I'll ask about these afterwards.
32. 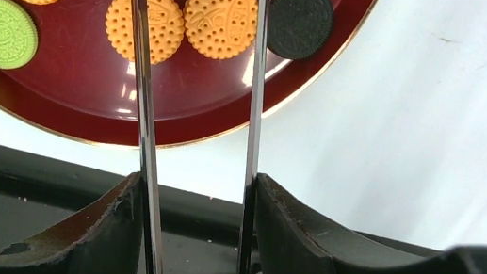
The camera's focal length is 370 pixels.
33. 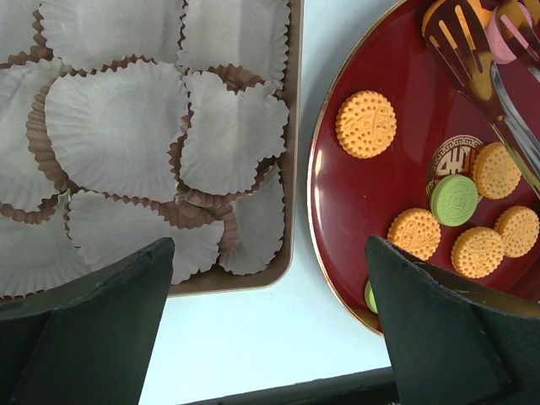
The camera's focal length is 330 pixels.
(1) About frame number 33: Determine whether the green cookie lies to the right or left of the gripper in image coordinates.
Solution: right
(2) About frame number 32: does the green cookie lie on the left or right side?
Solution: left
